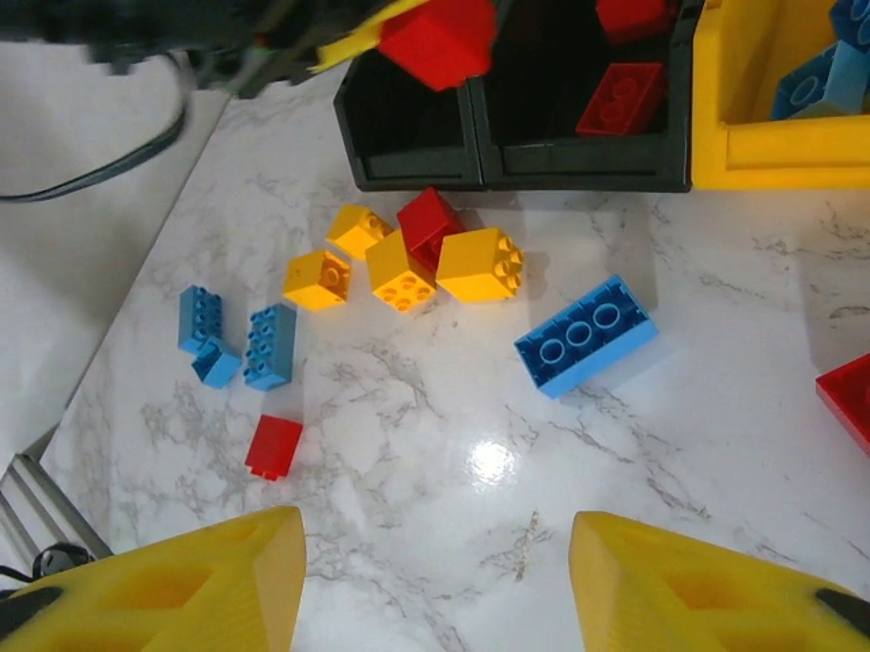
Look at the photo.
the blue lego seen at x=269, y=338 offset left or right of the fingertips: Left 132mm
forward gap from fingertips along the approach axis to the blue lego seen at x=269, y=338: 304mm
L/R of the yellow bin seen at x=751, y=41 w.r.t. gripper: Right
the blue brick seen at x=602, y=326 forward separation from the gripper tips along the approach axis: 170mm
side shift to align with the yellow lego seen at x=481, y=261: Right 24mm
required lateral move for the blue brick seen at x=602, y=326: Right
